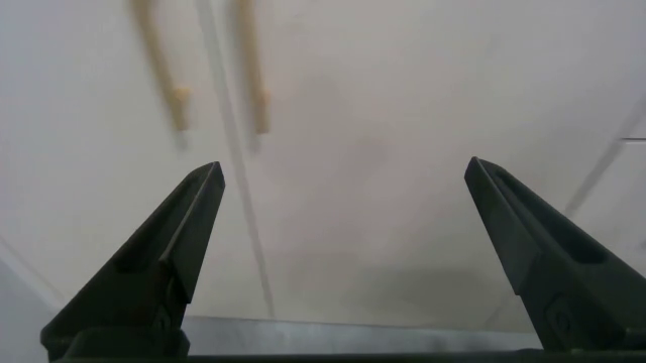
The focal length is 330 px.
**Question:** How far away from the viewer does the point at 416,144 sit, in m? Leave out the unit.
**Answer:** 0.349

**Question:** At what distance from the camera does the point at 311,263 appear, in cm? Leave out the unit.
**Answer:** 51.3

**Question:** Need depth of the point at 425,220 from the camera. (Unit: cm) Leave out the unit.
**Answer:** 43.1

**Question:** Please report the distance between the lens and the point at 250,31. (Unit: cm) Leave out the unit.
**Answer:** 27.5

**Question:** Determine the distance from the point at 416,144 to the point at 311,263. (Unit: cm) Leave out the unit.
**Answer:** 26.1

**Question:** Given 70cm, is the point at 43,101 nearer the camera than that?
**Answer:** Yep

